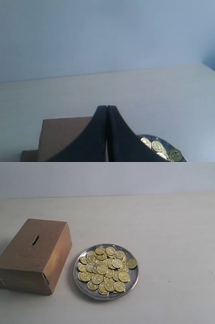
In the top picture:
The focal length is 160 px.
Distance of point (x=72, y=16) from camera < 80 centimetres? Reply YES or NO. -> YES
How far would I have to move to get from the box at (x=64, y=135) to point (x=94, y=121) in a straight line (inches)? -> 11.5 inches
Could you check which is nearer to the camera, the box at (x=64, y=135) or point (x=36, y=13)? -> the box at (x=64, y=135)
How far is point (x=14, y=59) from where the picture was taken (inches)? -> 22.7 inches
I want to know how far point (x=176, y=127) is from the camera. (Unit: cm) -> 57.3 centimetres
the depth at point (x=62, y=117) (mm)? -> 524 millimetres
